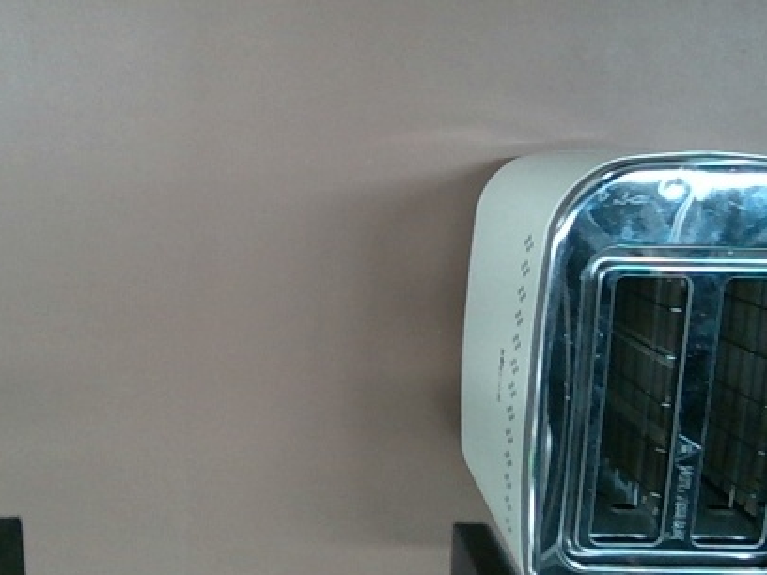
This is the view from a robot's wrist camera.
Q: how far ahead of the gripper tips is the toaster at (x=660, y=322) along its axis
Measure in cm.
A: 19.7 cm.
Q: can u tell if the toaster is left or right of gripper
A: Right.
